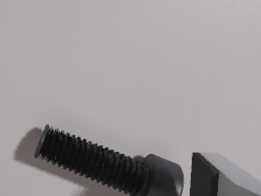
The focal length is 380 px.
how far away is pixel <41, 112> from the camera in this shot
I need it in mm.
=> 169mm from the camera.
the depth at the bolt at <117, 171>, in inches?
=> Estimated at 6.3in.
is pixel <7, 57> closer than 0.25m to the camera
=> Yes
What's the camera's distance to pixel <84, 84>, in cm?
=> It's 17.0cm away.
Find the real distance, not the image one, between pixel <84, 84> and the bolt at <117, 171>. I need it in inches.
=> Around 1.6in.
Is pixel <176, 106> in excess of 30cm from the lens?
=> No
